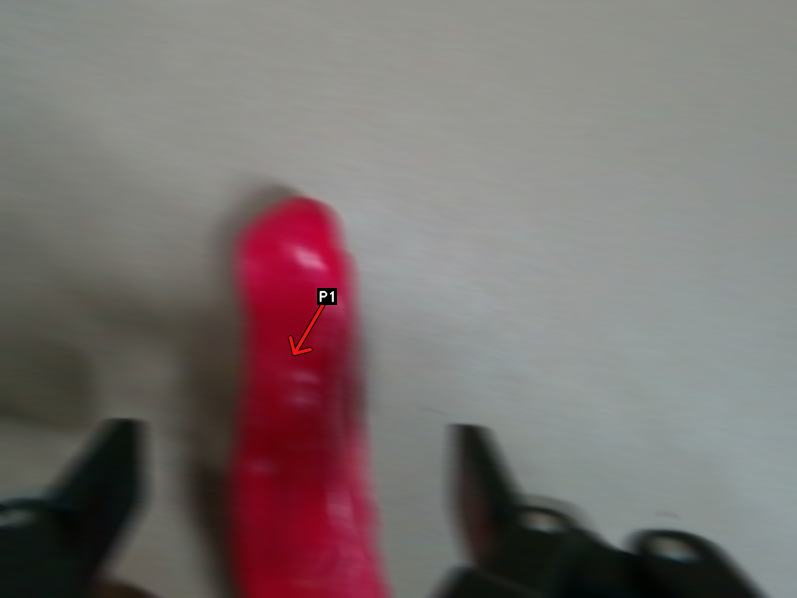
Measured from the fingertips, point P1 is 3.9 centimeters away.
